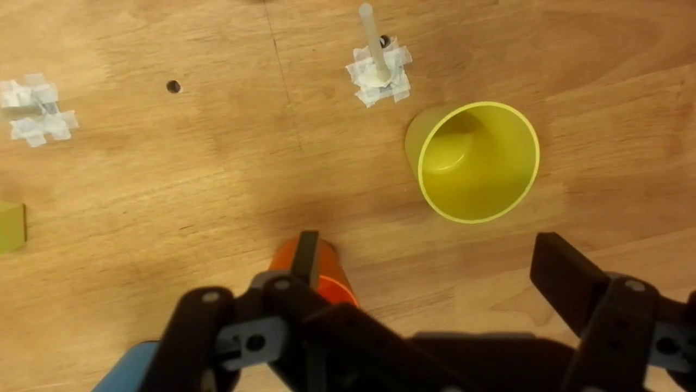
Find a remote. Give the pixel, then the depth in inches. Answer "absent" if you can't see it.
absent

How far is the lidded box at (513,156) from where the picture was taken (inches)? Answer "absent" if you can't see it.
absent

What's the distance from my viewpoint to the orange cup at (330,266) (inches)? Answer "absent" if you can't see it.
around 11.6in

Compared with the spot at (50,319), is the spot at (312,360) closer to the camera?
yes

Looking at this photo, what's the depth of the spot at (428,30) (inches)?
around 11.7in

